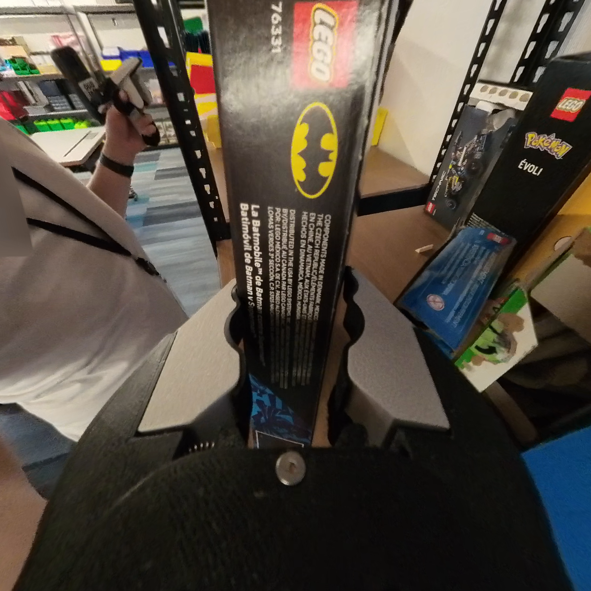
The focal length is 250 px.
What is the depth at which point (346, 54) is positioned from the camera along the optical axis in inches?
2.38

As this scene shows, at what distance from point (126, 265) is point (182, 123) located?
25.6cm

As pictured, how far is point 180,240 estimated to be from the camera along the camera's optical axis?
2.586m

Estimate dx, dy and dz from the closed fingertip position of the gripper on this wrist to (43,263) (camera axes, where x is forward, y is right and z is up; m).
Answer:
(0.171, -0.328, 0.029)

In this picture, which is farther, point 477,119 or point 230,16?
point 477,119

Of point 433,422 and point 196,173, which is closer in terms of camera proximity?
point 433,422

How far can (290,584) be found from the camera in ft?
0.122

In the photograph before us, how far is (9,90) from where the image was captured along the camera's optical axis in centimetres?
386.1

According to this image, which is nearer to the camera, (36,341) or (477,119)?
(36,341)

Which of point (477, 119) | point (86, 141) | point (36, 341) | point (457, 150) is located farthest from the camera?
point (86, 141)

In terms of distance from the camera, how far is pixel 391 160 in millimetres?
784

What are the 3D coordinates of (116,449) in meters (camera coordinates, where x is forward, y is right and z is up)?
(0.057, -0.041, -0.035)

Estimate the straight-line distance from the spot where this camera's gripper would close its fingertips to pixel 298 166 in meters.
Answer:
0.082

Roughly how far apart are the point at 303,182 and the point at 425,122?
819mm

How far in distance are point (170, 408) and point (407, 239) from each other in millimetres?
506

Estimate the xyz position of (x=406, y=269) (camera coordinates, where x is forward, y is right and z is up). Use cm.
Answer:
(42.4, 19.0, 4.5)

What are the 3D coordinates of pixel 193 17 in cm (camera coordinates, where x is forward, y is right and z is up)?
(332.5, -136.8, 373.0)

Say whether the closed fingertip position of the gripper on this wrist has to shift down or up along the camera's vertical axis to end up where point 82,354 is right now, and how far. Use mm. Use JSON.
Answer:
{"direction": "down", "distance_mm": 101}

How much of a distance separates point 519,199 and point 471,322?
0.199m

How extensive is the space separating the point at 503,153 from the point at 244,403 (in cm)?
34.8

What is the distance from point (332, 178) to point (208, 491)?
8.3 centimetres

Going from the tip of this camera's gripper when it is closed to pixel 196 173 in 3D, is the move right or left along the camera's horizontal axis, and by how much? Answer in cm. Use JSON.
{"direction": "left", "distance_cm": 15.4}

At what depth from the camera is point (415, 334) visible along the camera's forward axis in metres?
0.090

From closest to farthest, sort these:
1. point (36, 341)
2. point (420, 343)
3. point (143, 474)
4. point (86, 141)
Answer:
point (143, 474) < point (420, 343) < point (36, 341) < point (86, 141)

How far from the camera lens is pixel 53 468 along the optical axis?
4.032 ft

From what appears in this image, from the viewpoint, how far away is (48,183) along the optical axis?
371 mm

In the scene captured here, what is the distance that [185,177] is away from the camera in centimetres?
377.1
